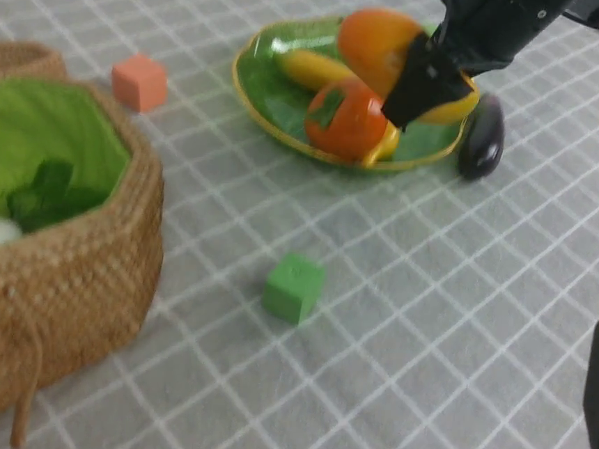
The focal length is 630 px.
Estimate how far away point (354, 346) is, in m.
0.512
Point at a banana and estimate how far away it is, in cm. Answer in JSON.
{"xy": [309, 68], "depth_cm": 67.5}
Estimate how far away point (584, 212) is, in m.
0.715
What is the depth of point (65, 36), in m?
0.707
